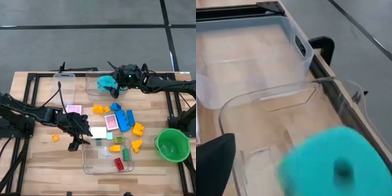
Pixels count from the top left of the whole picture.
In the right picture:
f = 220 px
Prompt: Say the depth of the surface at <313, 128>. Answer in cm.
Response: It's about 35.0 centimetres away.

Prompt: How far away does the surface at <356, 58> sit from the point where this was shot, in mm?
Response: 2046 millimetres, roughly.

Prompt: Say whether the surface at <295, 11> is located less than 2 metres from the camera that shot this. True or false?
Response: false

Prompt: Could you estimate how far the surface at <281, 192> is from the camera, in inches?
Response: It's about 10.7 inches away.

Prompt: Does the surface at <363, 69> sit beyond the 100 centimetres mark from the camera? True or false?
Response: true

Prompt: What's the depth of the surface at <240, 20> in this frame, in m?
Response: About 0.527 metres.

